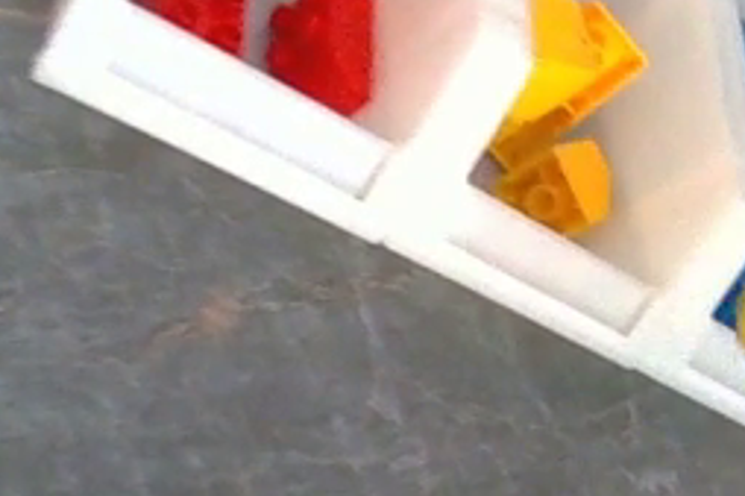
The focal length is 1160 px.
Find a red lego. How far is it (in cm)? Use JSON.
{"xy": [324, 27], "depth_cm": 36.9}
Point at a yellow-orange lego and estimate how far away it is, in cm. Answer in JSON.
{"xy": [558, 189], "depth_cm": 42.4}
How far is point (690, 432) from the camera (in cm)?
47.1
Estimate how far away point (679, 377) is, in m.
0.421
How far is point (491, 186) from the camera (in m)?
0.444
